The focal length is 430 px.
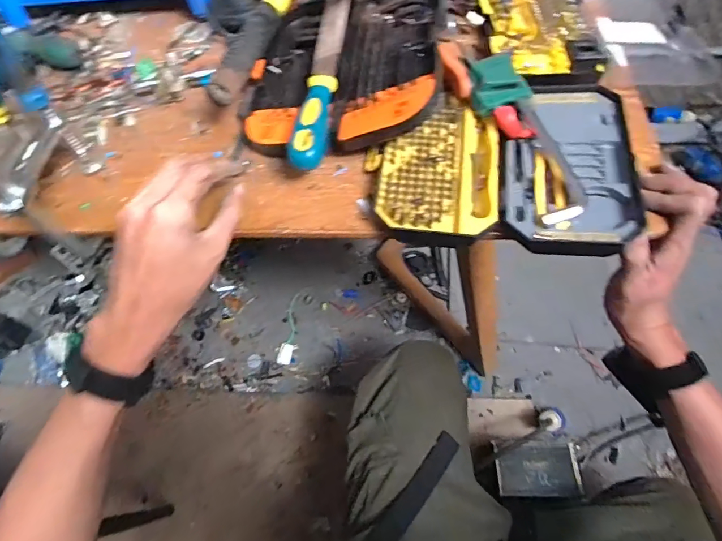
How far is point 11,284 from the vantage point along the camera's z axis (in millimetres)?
1209

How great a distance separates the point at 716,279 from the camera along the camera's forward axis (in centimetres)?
112.2

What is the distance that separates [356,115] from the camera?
15.90 inches

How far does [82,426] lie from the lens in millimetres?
308

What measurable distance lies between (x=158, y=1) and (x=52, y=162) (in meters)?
0.318

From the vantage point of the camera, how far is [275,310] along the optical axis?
1166mm

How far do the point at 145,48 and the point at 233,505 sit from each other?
827mm

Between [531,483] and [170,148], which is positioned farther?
[531,483]

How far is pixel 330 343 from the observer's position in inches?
42.96

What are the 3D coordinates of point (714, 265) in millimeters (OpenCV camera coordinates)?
(929, -13, 1131)

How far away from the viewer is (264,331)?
3.726ft

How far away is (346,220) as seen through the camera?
1.307ft

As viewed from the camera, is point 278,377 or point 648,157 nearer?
point 648,157

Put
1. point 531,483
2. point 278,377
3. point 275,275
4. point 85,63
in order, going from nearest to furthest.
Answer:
point 85,63 < point 531,483 < point 278,377 < point 275,275

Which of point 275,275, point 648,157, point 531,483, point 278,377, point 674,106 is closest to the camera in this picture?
point 648,157

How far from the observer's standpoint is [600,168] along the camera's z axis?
0.383 m

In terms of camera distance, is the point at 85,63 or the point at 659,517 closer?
the point at 85,63

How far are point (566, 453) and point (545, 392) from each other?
8.16 inches

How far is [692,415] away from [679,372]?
38mm

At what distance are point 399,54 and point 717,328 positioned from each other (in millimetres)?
1198

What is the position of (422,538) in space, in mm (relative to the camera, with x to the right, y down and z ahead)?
(81, 351, 563)

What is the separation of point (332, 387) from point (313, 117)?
78.8cm

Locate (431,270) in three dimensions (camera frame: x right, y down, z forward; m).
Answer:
(0.195, -0.001, 1.194)
